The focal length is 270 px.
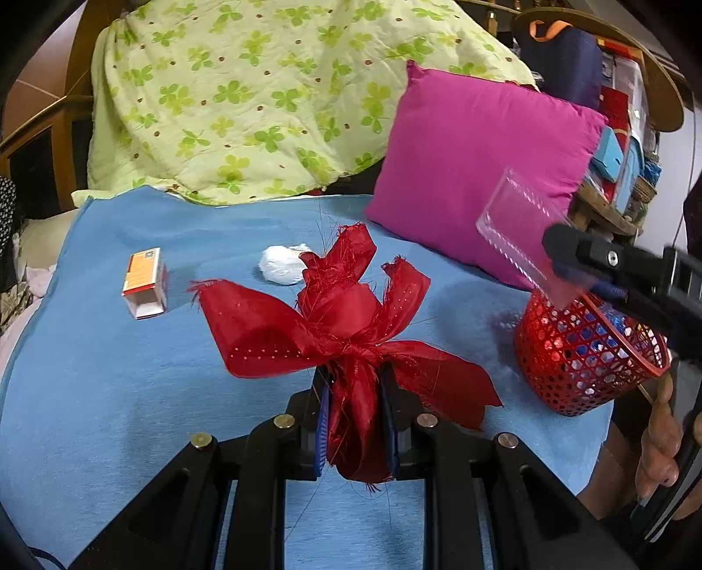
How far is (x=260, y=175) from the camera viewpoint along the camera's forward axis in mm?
708

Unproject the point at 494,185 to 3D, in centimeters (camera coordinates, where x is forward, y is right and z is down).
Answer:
(34.3, 22.0, -17.7)

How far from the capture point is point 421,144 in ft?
1.309

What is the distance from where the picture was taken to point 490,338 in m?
0.315

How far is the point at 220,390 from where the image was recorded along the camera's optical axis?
8.54 inches

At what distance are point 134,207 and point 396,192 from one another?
0.554 metres

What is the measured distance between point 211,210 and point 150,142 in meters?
0.364

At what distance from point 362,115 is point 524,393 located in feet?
2.565

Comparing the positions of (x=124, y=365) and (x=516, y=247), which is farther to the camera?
(x=124, y=365)

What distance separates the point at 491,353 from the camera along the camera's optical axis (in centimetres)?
29.5

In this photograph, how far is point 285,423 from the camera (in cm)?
7.8

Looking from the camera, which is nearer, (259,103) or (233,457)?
(233,457)

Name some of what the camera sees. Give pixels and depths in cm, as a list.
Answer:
- crumpled tissue [281,265]: 32.2 cm
- red ribbon bow [342,316]: 11.5 cm

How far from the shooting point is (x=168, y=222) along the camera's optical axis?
445 millimetres

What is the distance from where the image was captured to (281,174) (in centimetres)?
73.9

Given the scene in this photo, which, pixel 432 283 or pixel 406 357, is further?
pixel 432 283

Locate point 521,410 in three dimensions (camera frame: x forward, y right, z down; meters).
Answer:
(0.231, 0.184, 0.118)

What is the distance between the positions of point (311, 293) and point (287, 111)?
89.5 centimetres
